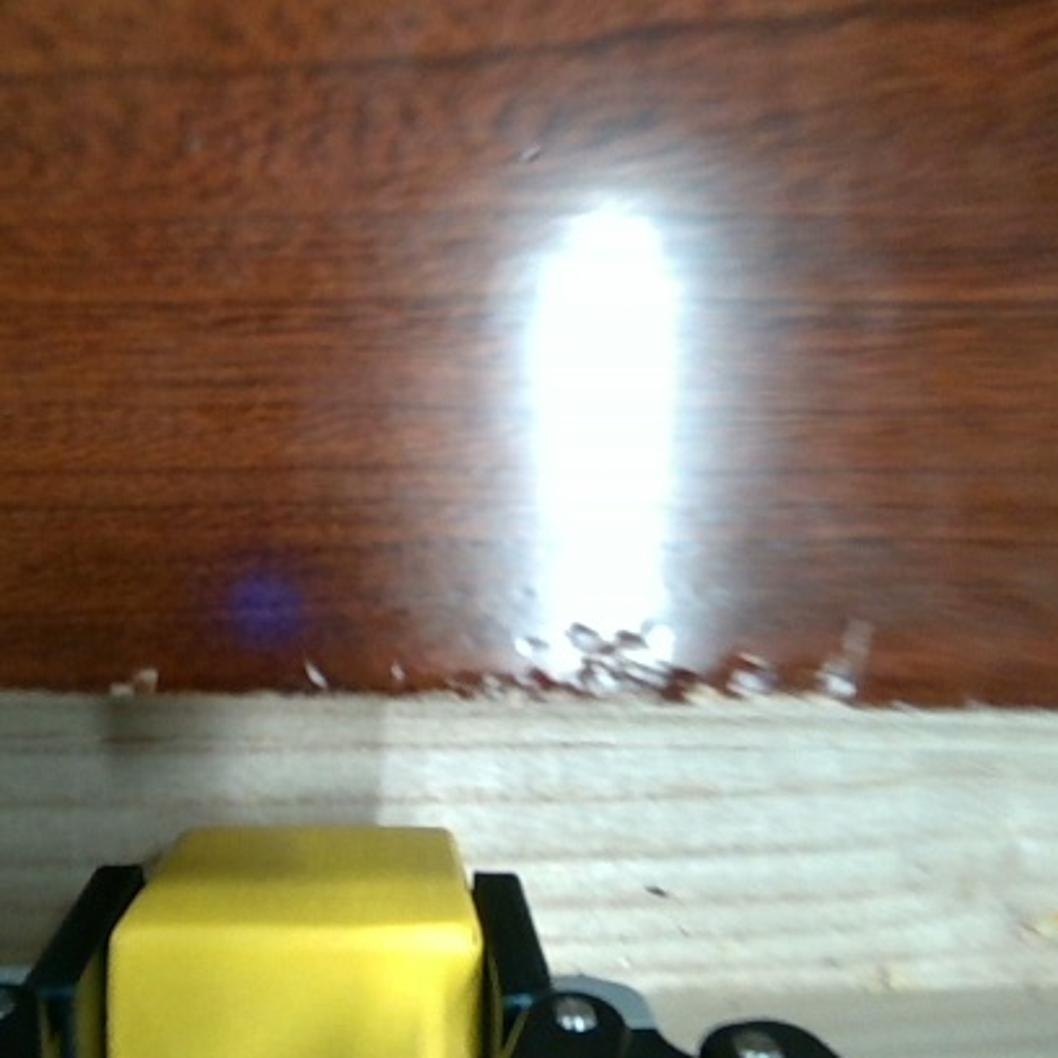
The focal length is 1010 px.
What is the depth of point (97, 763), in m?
0.21
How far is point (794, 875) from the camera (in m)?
0.22
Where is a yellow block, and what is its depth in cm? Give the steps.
Location: (296, 971)
Endpoints: (110, 1003), (478, 1003)
Apparent size = 478 − 110 = 368 px
Real size ≈ 5.0 cm
Distance = focal length × real size ÷ apparent size = 1010 × 5.0 ÷ 368 = 13.7 cm
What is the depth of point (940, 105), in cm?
13.1
